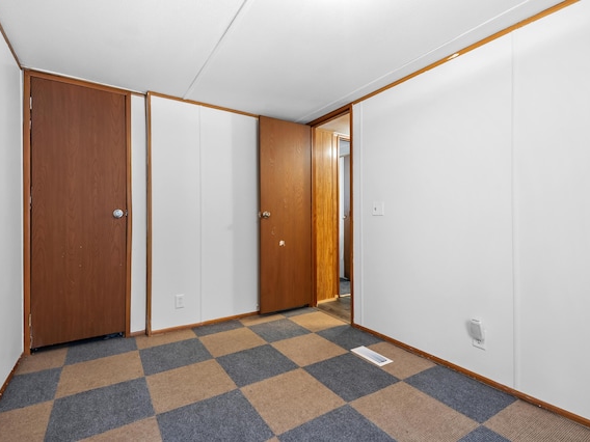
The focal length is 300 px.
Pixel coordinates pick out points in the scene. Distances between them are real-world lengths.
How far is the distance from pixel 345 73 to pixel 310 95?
53 centimetres

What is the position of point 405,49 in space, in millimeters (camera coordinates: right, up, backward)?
(767, 1197, -2147)

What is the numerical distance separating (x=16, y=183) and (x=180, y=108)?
145 cm

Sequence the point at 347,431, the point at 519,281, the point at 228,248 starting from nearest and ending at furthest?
the point at 347,431
the point at 519,281
the point at 228,248

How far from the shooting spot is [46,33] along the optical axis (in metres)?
1.88

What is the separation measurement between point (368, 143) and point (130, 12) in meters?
2.06

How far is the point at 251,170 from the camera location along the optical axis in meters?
3.41

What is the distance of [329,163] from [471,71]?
2.15 metres

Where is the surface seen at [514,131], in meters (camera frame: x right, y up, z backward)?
(1.34, 0.55, -1.90)

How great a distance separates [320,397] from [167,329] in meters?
1.71

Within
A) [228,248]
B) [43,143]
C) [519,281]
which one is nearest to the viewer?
[519,281]

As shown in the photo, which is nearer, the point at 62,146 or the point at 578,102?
the point at 578,102

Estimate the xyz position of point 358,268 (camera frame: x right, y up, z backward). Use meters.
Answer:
(0.62, -0.46, -3.01)

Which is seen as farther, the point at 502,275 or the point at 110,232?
the point at 110,232

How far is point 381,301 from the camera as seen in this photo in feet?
9.07

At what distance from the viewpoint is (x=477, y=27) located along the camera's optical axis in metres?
1.91

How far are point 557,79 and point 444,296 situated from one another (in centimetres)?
149

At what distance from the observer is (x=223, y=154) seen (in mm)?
3204

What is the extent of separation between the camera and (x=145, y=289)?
2805 millimetres

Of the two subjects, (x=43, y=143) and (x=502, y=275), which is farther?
(x=43, y=143)

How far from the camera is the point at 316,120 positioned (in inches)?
144

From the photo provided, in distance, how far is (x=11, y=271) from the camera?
2.05 meters

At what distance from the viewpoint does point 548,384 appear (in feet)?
5.77
